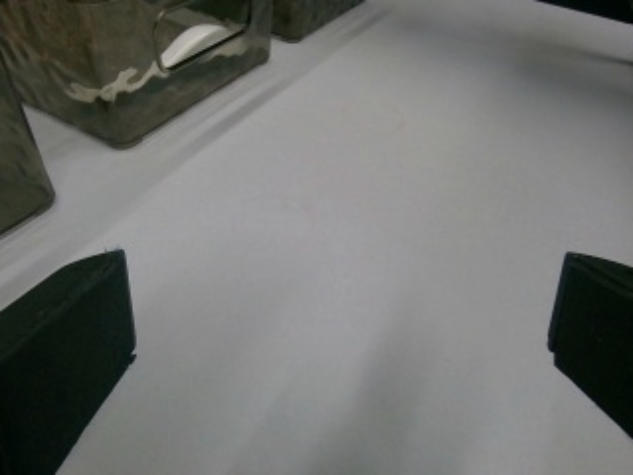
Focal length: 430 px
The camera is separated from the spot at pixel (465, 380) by 6 inches.
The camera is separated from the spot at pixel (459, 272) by 8 inches.
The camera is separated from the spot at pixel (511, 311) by 7 inches.
